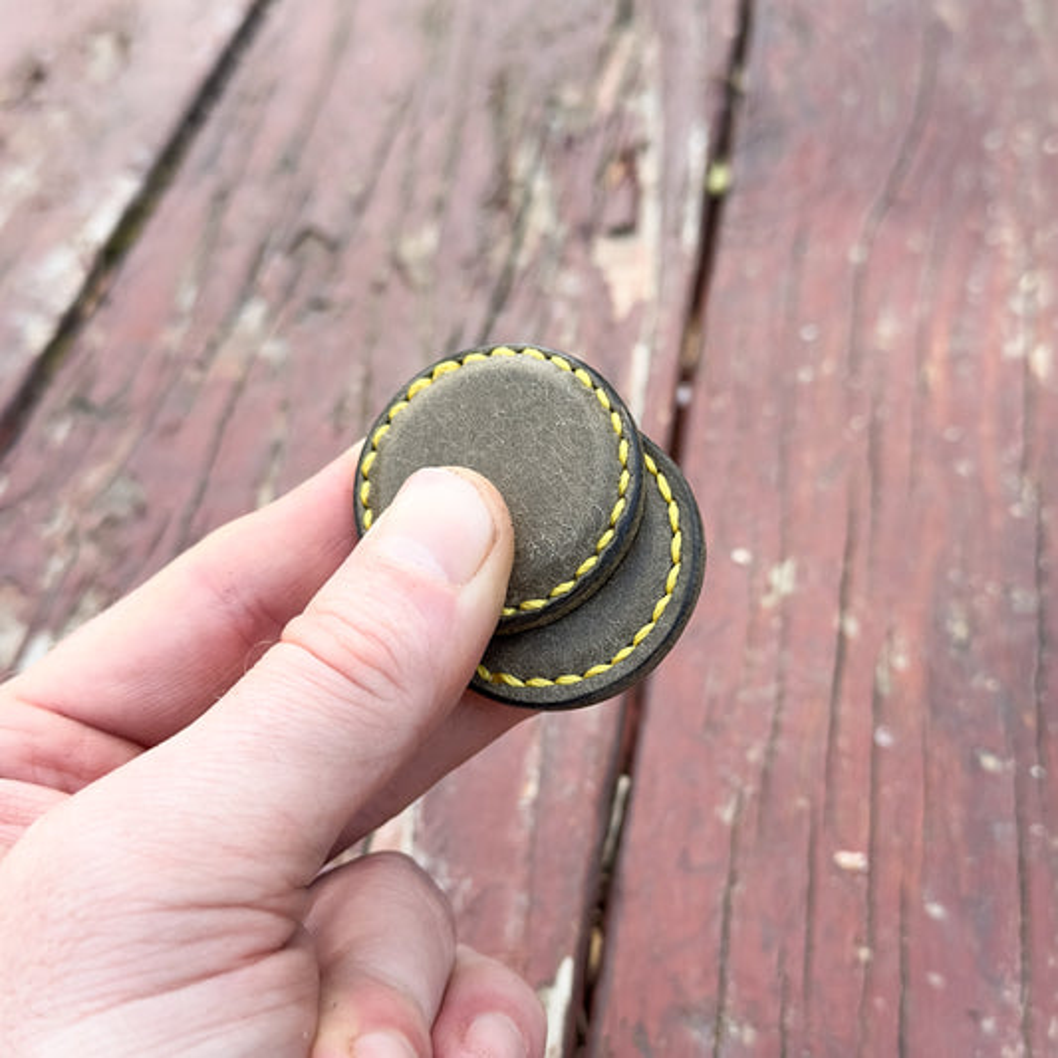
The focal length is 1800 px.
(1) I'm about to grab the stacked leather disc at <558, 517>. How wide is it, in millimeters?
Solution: 44 millimeters
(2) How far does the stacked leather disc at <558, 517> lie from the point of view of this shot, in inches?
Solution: 9.8 inches
